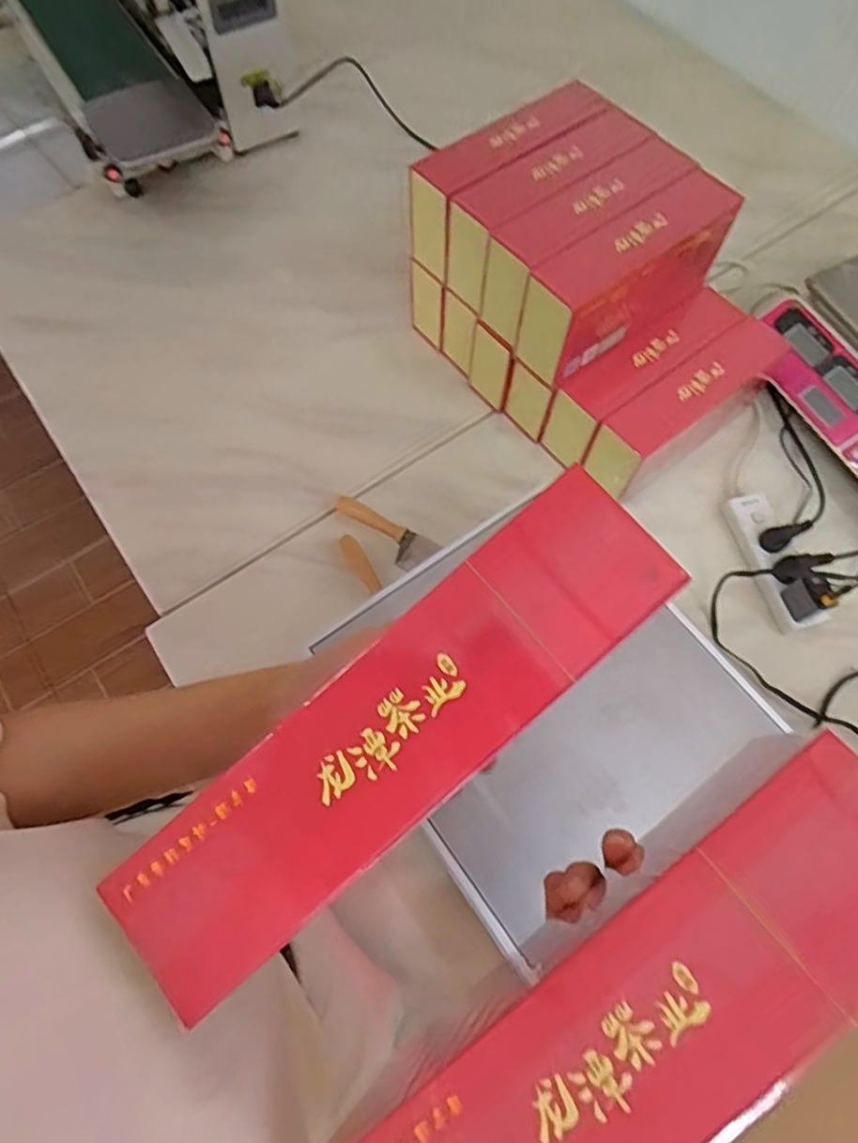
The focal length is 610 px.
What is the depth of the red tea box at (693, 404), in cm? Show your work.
Endpoints: (592, 477), (769, 327)
Physical size ≈ 29.1 cm
Size in pixels = √((769 - 592)² + (477 - 327)²) = 232 px
Depth = focal length × physical size / size in pixels = 610 × 29.1 / 232 = 76.5 cm
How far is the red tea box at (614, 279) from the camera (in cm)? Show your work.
Endpoints: (514, 355), (741, 198)
Physical size ≈ 31.1 cm
Size in pixels = √((741 - 514)² + (355 - 198)²) = 276 px
Depth = focal length × physical size / size in pixels = 610 × 31.1 / 276 = 68.7 cm
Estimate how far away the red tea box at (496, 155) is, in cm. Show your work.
Endpoints: (579, 80), (413, 259)
Physical size ≈ 30.4 cm
Size in pixels = √((579 - 413)² + (259 - 80)²) = 244 px
Depth = focal length × physical size / size in pixels = 610 × 30.4 / 244 = 76.0 cm
